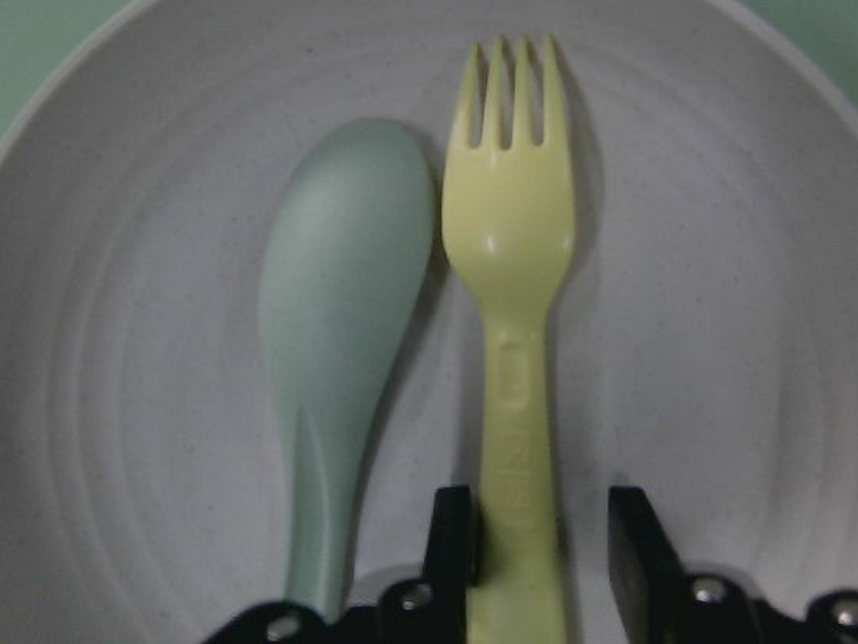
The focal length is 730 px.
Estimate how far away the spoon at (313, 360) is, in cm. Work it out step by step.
Physical size ≈ 2.6 cm
Endpoints: (262, 347), (385, 378)
Size in the image = √((385 − 262)² + (378 − 347)²) = 127 px
Depth = focal length × physical size / size in the image = 730 × 2.6 / 127 = 14.9 cm
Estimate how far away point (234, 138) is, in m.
0.153
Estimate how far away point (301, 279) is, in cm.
14.3
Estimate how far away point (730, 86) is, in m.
0.132
